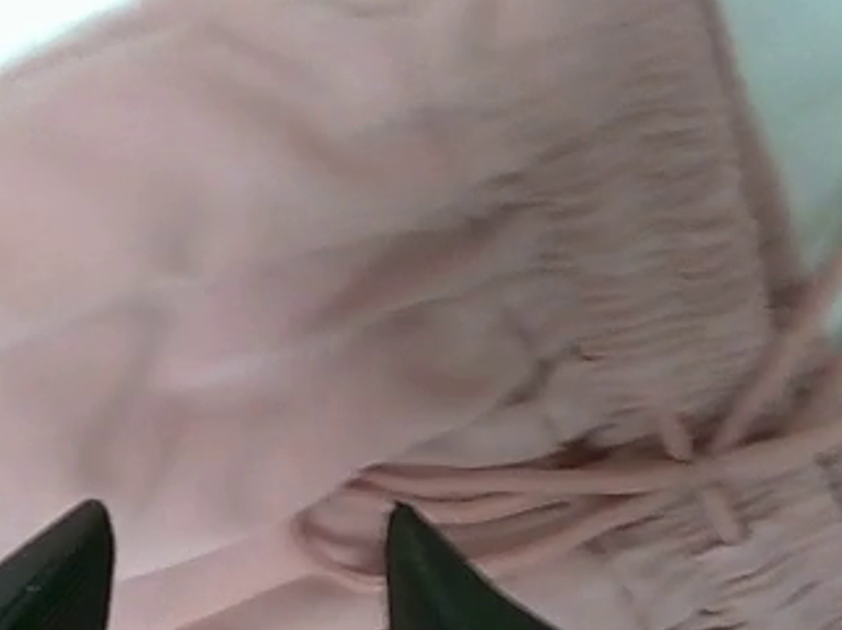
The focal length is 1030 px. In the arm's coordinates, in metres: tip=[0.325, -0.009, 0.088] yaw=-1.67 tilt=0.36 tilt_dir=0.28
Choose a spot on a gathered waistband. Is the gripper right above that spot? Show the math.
Gathered waistband: at (641, 270)
Going straight down, the gripper lands at: (313, 289)
Error right in the picture: about 0.066 m
Error up in the picture: about 0.011 m
Picture right, in the arm's axes = (cos(yaw), sin(yaw)) = (cos(-1.67), sin(-1.67)) = (-0.099, -0.995)
Picture up, in the arm's axes = (-sin(yaw), cos(yaw)) = (0.995, -0.099)
Move = error right * picture right + error up * picture up = 0.066 * (-0.099, -0.995) + 0.011 * (0.995, -0.099) = (0.004, -0.067) m
New position = tip + move = (0.325, -0.009) + (0.004, -0.067) = (0.329, -0.076) m
Length of the move = sqrt(0.004^2 + (-0.067)^2) = 0.067 m
Lined up (within 0.02 m)? 0.067 >= 0.02, so no
